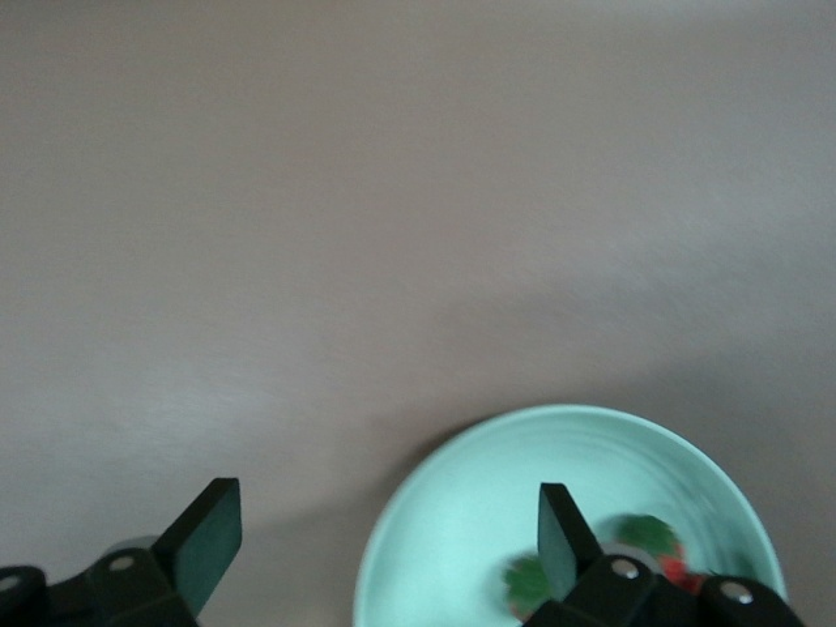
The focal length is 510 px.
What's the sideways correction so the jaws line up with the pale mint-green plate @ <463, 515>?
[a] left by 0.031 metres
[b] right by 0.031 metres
[b]
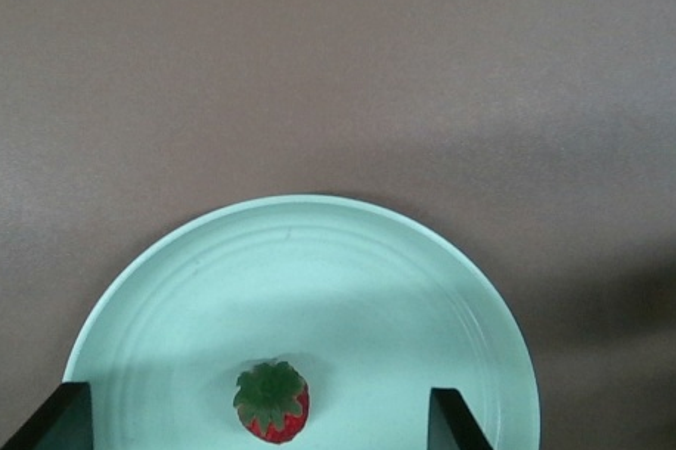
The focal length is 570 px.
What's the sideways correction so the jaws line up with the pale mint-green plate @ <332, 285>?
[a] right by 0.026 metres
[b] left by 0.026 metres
[a]
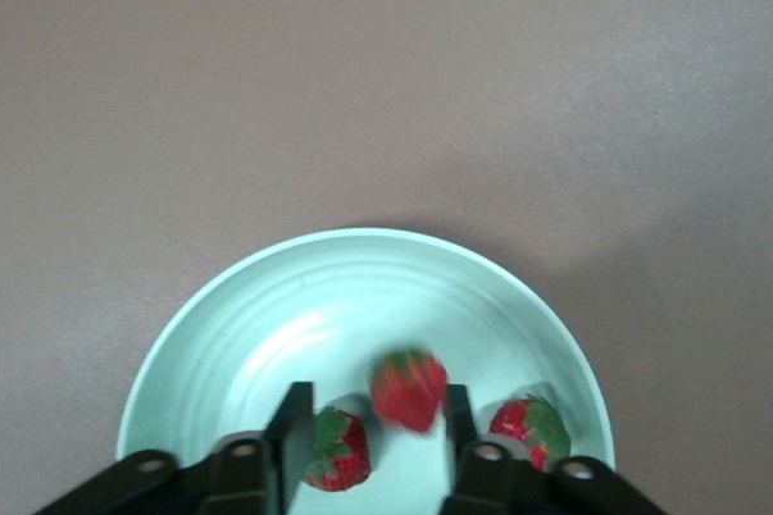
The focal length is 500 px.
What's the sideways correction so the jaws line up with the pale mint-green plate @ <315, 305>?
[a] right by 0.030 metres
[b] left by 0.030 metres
[b]
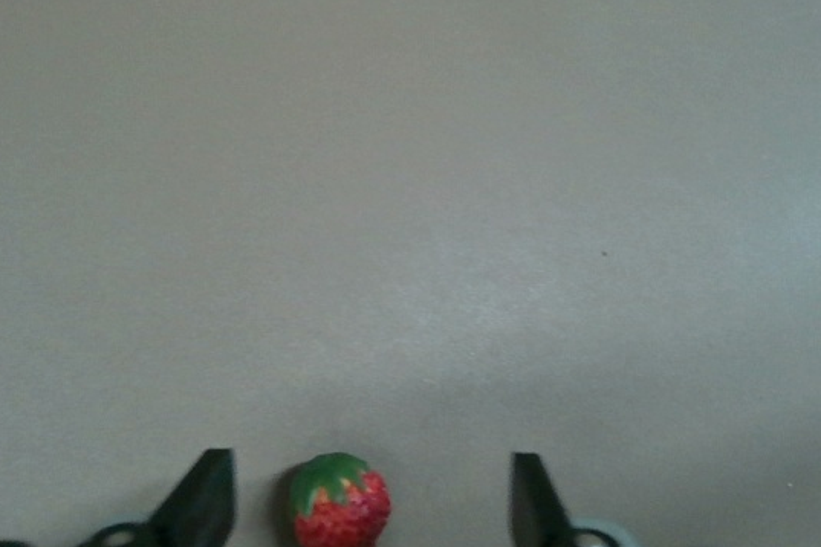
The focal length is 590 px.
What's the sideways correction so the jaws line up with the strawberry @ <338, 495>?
left by 0.011 metres
